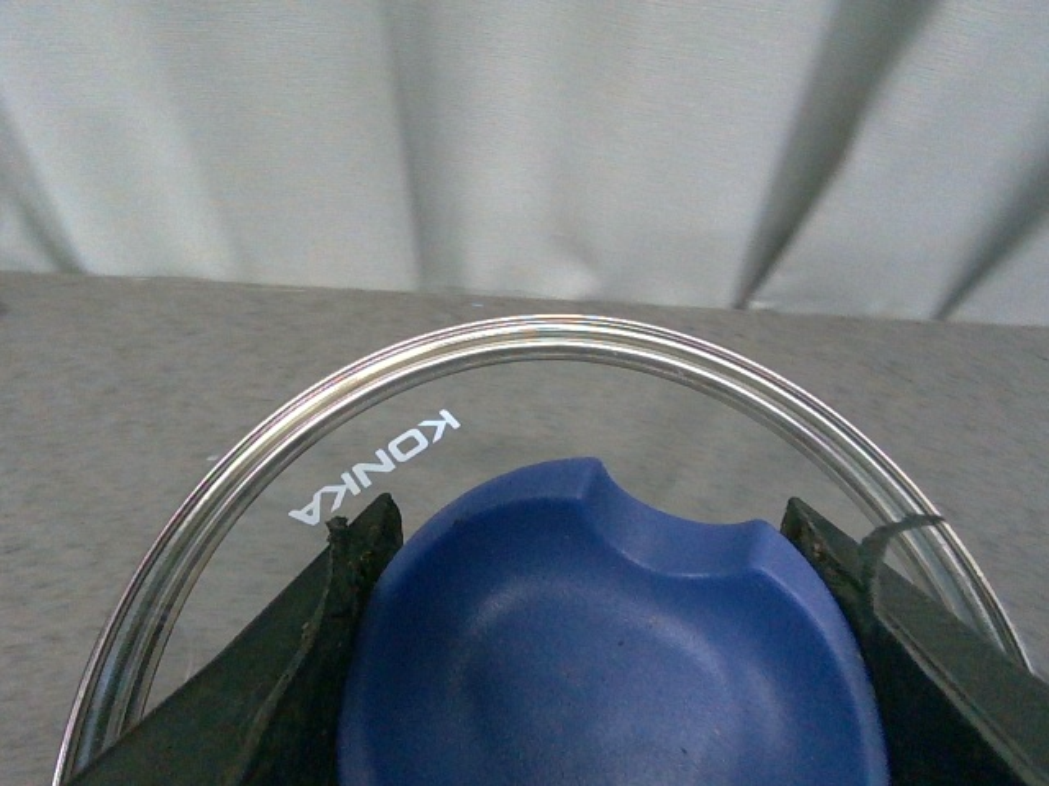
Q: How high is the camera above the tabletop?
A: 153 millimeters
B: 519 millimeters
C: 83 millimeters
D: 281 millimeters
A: D
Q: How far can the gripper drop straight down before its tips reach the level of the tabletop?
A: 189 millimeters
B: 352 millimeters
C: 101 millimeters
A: A
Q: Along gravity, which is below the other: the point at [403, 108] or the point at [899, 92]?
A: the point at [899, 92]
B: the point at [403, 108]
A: B
